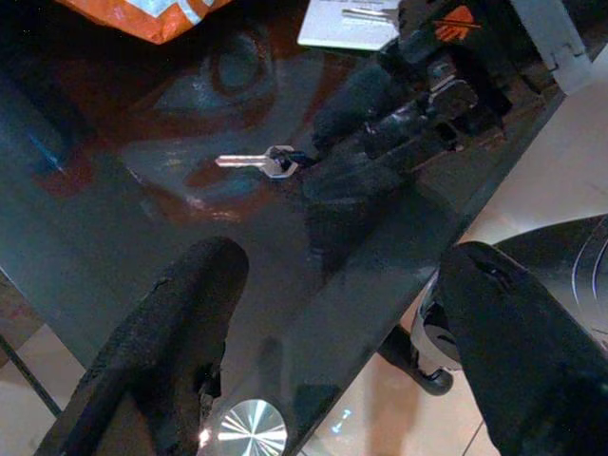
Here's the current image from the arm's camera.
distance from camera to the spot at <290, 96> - 240 millimeters
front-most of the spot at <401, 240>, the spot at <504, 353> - The spot at <504, 353>
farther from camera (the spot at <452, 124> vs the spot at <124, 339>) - The spot at <452, 124>
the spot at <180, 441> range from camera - 66 millimeters
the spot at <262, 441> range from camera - 161 millimeters
